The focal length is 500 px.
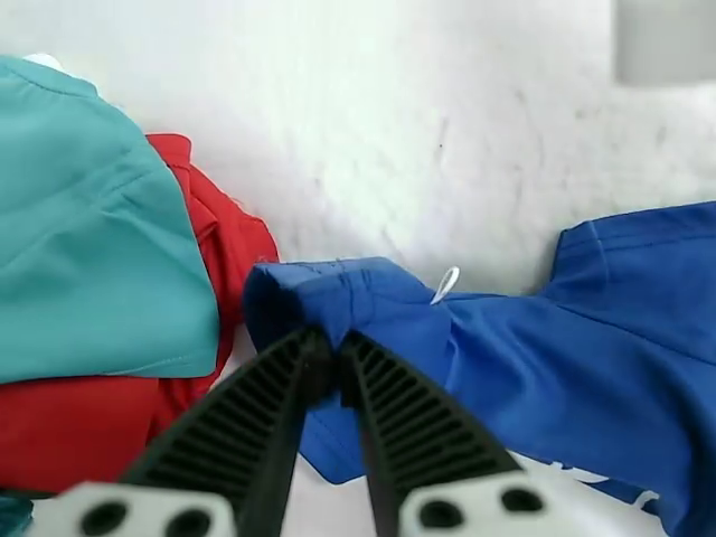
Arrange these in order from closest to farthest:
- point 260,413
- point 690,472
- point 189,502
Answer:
point 189,502 < point 260,413 < point 690,472

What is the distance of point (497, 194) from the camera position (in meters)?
0.273

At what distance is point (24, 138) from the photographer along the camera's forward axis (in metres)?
0.218

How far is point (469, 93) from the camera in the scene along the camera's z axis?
0.271 metres

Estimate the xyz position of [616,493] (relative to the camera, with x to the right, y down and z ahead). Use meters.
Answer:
(0.125, 0.109, 0.245)

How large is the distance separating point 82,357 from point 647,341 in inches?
9.69

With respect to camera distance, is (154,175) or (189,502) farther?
(154,175)

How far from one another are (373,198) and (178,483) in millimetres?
215

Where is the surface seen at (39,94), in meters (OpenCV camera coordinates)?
(-0.152, -0.083, 0.241)

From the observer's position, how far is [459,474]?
82 millimetres

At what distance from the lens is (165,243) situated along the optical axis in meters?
0.238

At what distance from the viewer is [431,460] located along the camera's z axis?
8.5 cm

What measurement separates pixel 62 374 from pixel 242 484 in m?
0.157

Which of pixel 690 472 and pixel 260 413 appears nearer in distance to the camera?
pixel 260 413

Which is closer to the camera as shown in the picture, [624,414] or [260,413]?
[260,413]

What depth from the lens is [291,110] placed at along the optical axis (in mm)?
281

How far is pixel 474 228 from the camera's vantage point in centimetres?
27.6

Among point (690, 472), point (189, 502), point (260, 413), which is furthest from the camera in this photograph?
point (690, 472)

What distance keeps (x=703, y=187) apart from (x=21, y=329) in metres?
0.325

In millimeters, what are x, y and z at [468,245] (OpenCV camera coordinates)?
(60, -13, 277)

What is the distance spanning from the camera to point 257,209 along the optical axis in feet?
0.939

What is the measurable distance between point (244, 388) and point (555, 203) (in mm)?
217

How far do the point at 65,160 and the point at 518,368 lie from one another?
8.74 inches
